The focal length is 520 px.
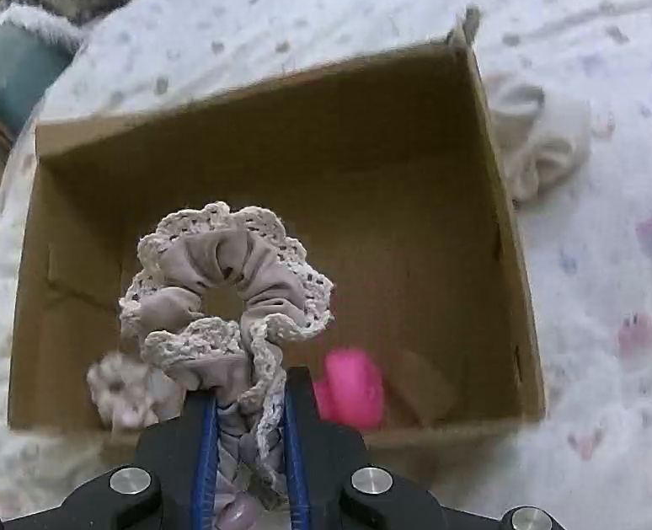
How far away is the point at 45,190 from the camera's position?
30.8 centimetres

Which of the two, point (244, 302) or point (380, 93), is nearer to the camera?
point (244, 302)

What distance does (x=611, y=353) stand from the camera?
27.5cm

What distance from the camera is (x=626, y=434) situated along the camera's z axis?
9.40 inches

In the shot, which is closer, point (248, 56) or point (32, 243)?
point (32, 243)

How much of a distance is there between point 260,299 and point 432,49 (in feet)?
0.61

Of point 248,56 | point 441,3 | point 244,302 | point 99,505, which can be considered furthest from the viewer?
point 248,56

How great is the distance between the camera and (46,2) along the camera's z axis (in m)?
0.63

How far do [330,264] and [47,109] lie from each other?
18.26 inches

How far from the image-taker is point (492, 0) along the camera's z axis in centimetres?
54.9

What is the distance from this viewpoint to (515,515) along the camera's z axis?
0.241ft

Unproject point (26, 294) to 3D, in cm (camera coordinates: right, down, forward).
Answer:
(-18.3, 1.9, 28.2)

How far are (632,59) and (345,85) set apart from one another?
1.051 ft

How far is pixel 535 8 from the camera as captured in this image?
516mm

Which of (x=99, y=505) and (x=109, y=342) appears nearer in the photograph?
(x=99, y=505)

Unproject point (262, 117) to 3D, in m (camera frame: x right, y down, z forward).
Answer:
(-0.035, -0.085, 0.289)

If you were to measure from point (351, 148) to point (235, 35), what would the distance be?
46.7cm

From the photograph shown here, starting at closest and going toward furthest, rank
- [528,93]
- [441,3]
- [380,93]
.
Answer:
[380,93], [528,93], [441,3]

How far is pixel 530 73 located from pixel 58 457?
50.2 centimetres

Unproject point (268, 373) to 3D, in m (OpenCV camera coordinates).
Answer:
(-0.012, 0.023, 0.109)

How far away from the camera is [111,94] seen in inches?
22.79

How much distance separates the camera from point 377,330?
31.5 centimetres

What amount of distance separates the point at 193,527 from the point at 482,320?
253 mm
